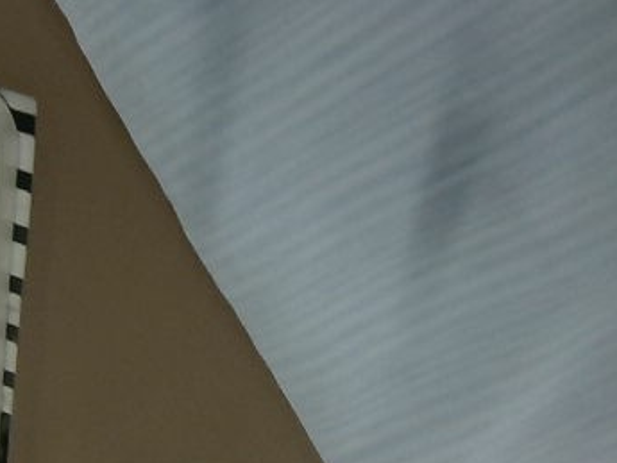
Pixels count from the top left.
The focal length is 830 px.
Question: Which is the more distant of the point at x=335, y=447 and the point at x=117, y=451?
Answer: The point at x=117, y=451

Question: Which is the more distant of the point at x=158, y=133 and the point at x=526, y=11?
Answer: The point at x=158, y=133

Question: Which is the more distant of the point at x=143, y=204 and the point at x=213, y=33?
Answer: The point at x=143, y=204

Question: The point at x=301, y=399 — depth (centimetres)? No need to be exact.
Answer: 26cm

